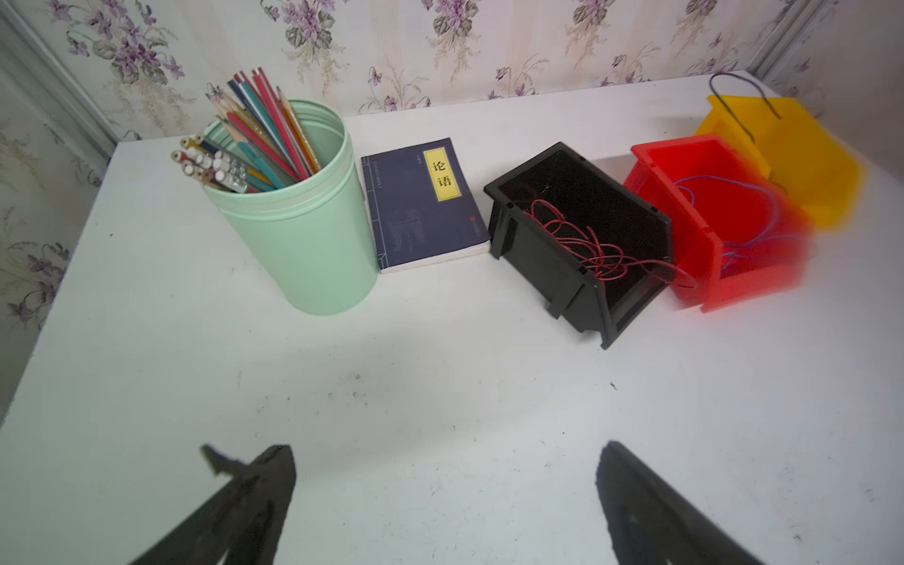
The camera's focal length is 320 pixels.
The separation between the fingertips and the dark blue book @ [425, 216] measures 316 millimeters.
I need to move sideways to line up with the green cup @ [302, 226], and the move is 102 millimeters left.
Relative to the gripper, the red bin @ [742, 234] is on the right.
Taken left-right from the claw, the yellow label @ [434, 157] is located 16 millimeters left.
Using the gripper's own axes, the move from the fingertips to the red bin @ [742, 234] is 339 millimeters right, 33 millimeters down and 282 millimeters forward.
